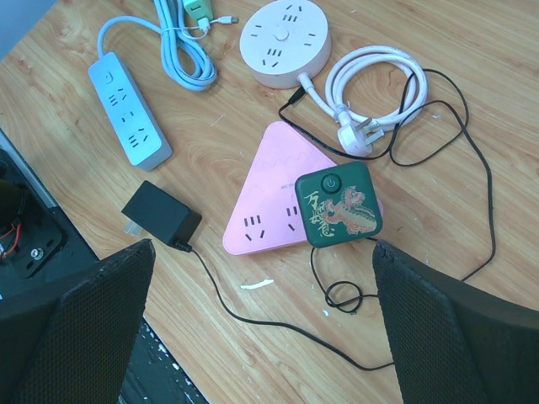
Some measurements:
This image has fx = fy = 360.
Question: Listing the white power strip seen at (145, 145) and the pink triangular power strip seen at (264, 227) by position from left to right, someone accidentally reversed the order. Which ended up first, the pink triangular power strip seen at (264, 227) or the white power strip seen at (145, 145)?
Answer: The pink triangular power strip

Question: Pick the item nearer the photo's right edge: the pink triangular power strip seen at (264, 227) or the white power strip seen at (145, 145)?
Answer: The pink triangular power strip

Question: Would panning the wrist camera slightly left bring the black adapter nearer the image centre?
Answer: Yes

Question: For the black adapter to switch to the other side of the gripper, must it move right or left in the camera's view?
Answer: Right

